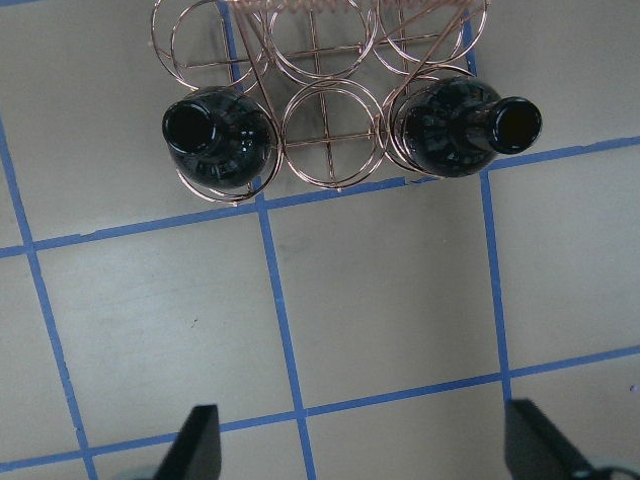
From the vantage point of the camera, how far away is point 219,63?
18.18 inches

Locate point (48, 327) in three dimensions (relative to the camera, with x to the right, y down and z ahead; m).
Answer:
(-0.291, 0.094, 0.505)

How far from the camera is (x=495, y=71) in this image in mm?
475

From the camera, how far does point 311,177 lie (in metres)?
0.486

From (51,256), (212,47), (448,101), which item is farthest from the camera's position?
(51,256)

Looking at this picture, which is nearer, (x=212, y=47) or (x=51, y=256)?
(x=212, y=47)

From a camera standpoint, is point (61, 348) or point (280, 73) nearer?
point (280, 73)

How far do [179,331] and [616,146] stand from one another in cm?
50.9

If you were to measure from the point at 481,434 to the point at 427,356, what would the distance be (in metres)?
0.118

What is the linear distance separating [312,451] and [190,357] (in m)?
0.176

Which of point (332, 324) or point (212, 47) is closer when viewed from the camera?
point (212, 47)

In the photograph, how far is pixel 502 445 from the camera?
1.792ft

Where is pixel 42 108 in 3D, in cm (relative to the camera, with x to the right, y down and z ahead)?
(-27.6, -13.0, 46.7)

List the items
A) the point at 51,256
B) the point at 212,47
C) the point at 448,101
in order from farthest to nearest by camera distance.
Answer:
the point at 51,256, the point at 212,47, the point at 448,101

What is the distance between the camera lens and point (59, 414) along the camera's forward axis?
522 mm

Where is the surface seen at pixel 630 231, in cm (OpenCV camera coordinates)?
(34.2, -0.9, 50.8)

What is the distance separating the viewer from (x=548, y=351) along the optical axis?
0.529 meters

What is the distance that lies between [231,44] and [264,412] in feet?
1.294

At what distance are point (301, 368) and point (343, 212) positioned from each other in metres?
0.180

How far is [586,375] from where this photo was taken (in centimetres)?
53.6

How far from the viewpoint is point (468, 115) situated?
0.923 feet

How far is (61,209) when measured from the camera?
48.4 centimetres

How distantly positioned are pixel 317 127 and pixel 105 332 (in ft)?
1.032
